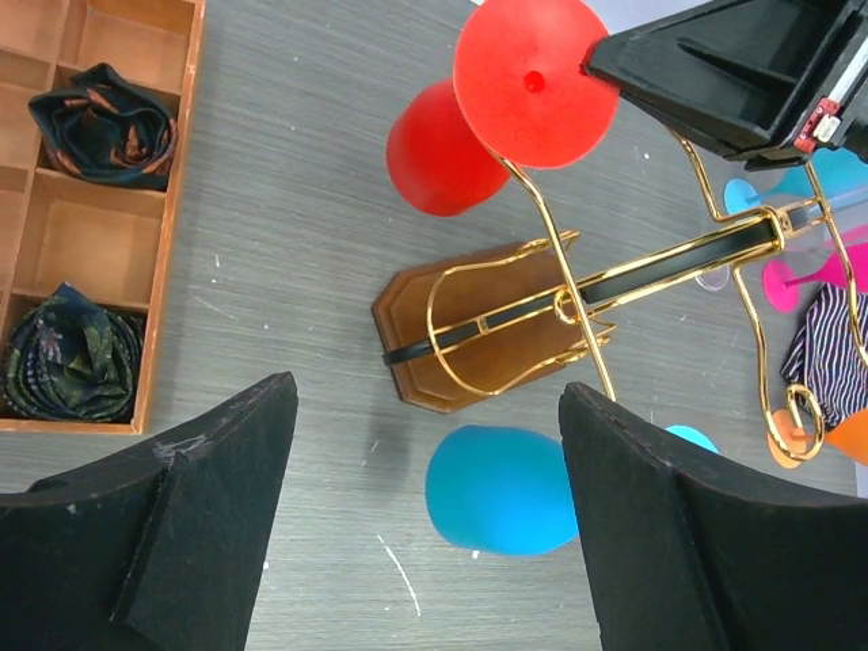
Swinging the camera left or right: which one points it more away from the wooden tray @ (170, 271)?
A) left
B) right
Answer: B
Suppose the planner mirrors the frame horizontally. Which side, left or right, holds the wooden tray @ (170, 271)?
A) right
B) left
Answer: A
